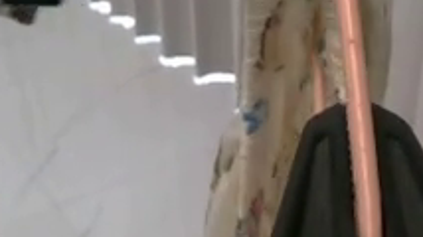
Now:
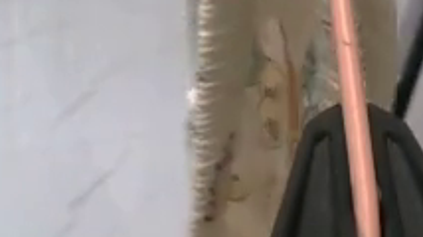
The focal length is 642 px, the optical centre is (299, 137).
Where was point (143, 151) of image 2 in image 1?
[118, 200]
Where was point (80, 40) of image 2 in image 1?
[35, 96]
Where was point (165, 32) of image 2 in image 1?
[120, 70]
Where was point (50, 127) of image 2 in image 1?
[20, 195]
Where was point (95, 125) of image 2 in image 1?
[66, 183]
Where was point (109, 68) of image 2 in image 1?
[70, 119]
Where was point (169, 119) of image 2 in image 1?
[139, 162]
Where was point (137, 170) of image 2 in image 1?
[116, 223]
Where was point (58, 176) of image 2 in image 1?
out of view
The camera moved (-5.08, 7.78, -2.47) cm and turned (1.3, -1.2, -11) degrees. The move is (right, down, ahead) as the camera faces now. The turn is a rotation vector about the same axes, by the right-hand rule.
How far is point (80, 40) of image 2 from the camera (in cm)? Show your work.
Same point in image 1: (35, 96)
Lens distortion: small
Without the rotation = (35, 96) rotated by (-1.3, 1.2, 11) degrees = (62, 63)
Disparity in y = 63 - 40 = 23 px
Pixels from centre = 63 - 137 = -74 px
Depth = (focal length × move down - pixels from centre × move ahead) / disparity = (642 × 7.78 - (-74) × (-2.47)) / 23 = (4994.76 - 182.78) / 23 = 4811.98 / 23 = 209.2 cm
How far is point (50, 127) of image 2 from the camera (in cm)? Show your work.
Same point in image 1: (20, 195)
Lens distortion: small
Without the rotation = (20, 195) rotated by (-1.3, 1.2, 11) degrees = (28, 156)
Disparity in y = 156 - 127 = 29 px
Pixels from centre = 156 - 137 = 19 px
Depth = (focal length × move down - pixels from centre × move ahead) / disparity = (642 × 7.78 - 19 × (-2.47)) / 29 = (4994.76 - (-46.93)) / 29 = 5041.69 / 29 = 173.9 cm
